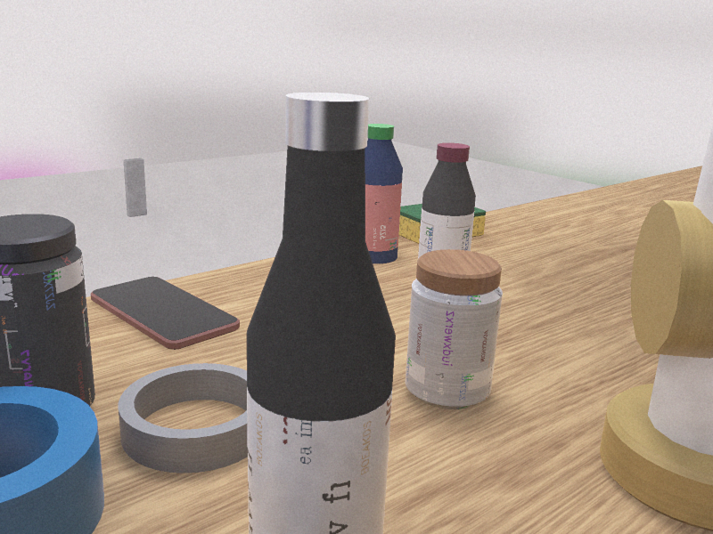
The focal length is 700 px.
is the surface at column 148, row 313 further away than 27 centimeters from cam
yes
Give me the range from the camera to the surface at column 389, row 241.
Its depth is about 78.7 centimeters.
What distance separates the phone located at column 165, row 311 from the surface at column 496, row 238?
Roughly 45.7 centimeters in a straight line.
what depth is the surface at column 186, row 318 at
Looks like 60.8 centimeters.
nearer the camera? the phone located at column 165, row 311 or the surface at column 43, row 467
Looks like the surface at column 43, row 467.
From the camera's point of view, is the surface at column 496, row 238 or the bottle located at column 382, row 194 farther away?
The surface at column 496, row 238 sits farther back.
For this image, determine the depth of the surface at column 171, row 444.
40.9 centimeters from the camera.
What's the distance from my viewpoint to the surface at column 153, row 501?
About 39.1 centimeters from the camera.
